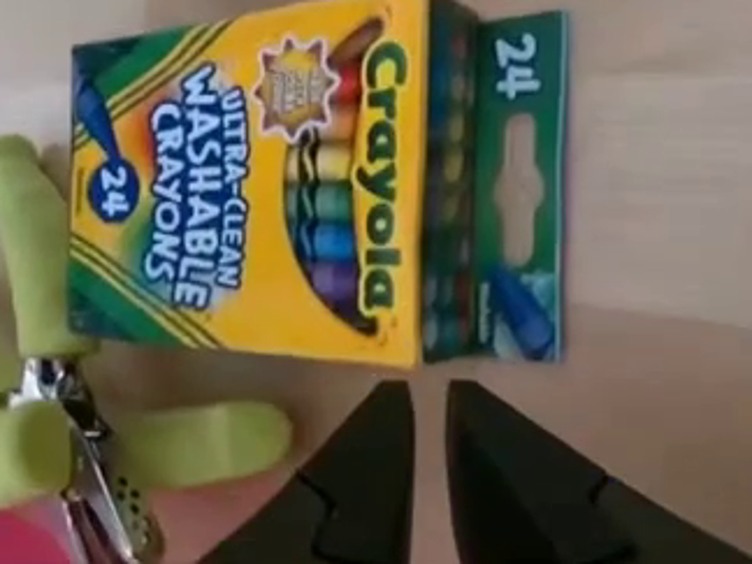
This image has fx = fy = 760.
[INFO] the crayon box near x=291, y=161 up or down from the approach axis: Up
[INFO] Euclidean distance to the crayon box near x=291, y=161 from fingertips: 6.9 centimeters
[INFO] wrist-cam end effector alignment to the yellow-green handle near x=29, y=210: Left: 10.6 centimeters and up: 0.1 centimeters
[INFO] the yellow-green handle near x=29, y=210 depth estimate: 21.4 centimeters
